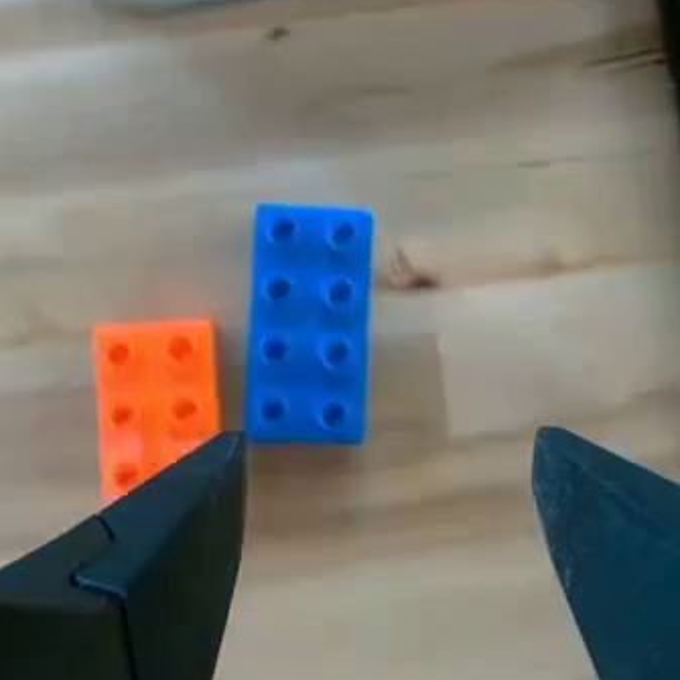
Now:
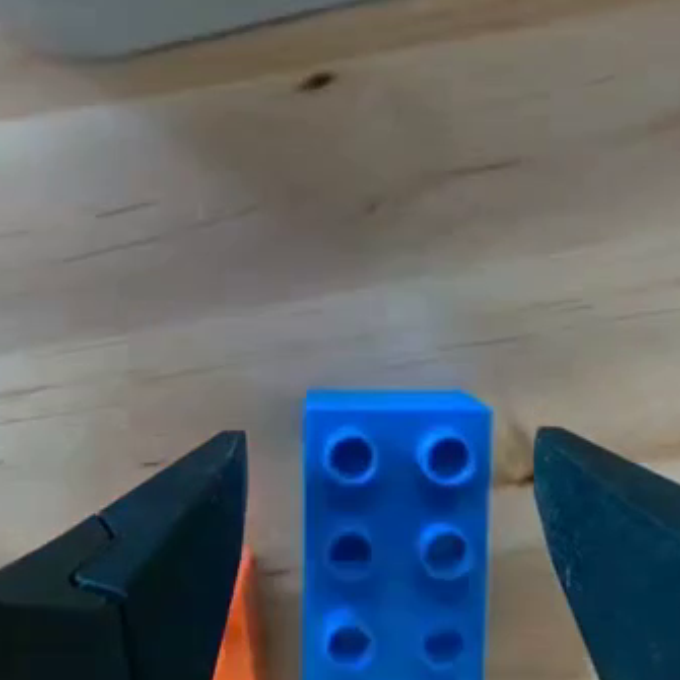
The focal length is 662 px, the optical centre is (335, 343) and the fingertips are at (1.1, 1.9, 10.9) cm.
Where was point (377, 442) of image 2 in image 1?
[300, 224]
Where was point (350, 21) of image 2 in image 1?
[300, 0]
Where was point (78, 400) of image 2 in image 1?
[105, 219]
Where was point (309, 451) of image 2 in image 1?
[256, 232]
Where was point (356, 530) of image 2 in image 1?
[283, 276]
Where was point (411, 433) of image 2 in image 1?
[321, 220]
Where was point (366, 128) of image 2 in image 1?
[309, 62]
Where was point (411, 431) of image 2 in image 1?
[321, 219]
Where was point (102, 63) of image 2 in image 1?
[144, 18]
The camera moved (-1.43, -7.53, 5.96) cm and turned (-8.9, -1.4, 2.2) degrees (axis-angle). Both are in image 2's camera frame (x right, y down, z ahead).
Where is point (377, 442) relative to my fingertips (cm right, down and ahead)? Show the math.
Match in image 1: (300, 224)
Lens distortion: small
Corrected for the turn = (300, 224) rotated by (8.9, 1.4, -2.2) degrees = (308, 115)
Parallax in y = 115 - 442 = -327 px
Pixels from centre = 115 - 343 = -228 px
Depth = (focal length * move down - pixels from centre * move ahead) / parallax = (662 * (-7.53) - (-228) * 5.96) / (-327) = (-4984.86 - (-1358.88)) / (-327) = -3625.98 / (-327) = 11.1 cm
Right of the camera = (x - centre x) * depth / focal length = (377 - 335) * 11.1 / 662 = 0.7 cm
Down from the camera = (y - centre y) * depth / focal length = (442 - 343) * 11.1 / 662 = 1.7 cm
From the fingertips = (right, down, depth) - fingertips = (0.7, 1.7, 11.1) - (1.1, 1.9, 10.9) = (-0.4, -0.2, 0.2) cm
Between the fingers? yes
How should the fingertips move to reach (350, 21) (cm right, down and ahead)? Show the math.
Match in image 1: (300, 0)
Lens distortion: small
Corrected for the turn = (300, 0) rotated by (8.9, 1.4, -2.2) degrees = (297, -141)
Parallax in y = -141 - 21 = -162 px
Pixels from centre = -141 - 343 = -484 px
Depth = (focal length * move down - pixels from centre * move ahead) / parallax = (662 * (-7.53) - (-484) * 5.96) / (-162) = (-4984.86 - (-2884.64)) / (-162) = -2100.22 / (-162) = 13.0 cm
Right of the camera = (x - centre x) * depth / focal length = (350 - 335) * 13.0 / 662 = 0.3 cm
Down from the camera = (y - centre y) * depth / focal length = (21 - 343) * 13.0 / 662 = -6.3 cm
From the fingertips = (right, down, depth) - fingertips = (0.3, -6.3, 13.0) - (1.1, 1.9, 10.9) = (-0.8, -8.2, 2.1) cm
Between the fingers? no
